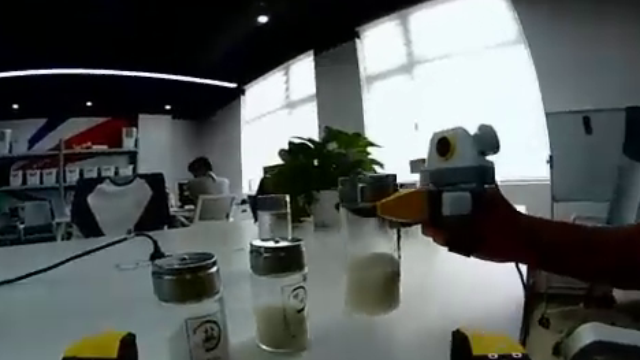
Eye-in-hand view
Operator: What should the robot do to move the potted plant @ (309,170) to where the seasoning bottle @ (279,292) is? Give the distances along the camera's left/right, up/down and forward/back. In mm, please.
Robot: 58 mm left, 200 mm down and 806 mm back
Operator: The seasoning bottle wider than 90 mm?
Robot: No
